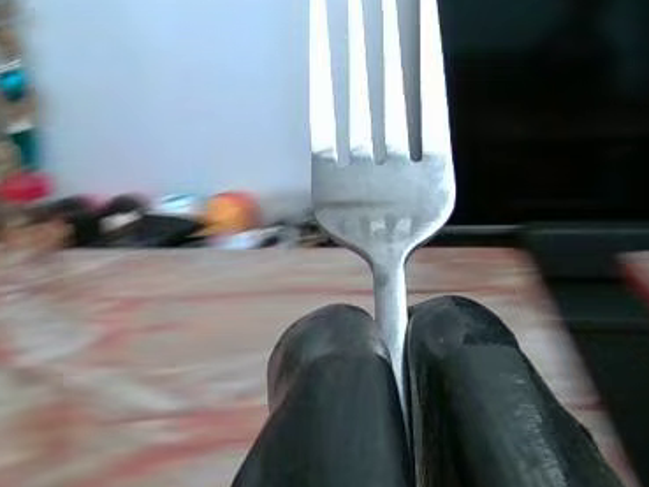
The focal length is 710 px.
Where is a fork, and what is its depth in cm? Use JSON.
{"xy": [384, 206], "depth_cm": 11.4}
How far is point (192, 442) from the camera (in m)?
0.434
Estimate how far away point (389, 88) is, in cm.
12.1
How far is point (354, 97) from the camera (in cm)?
12.2
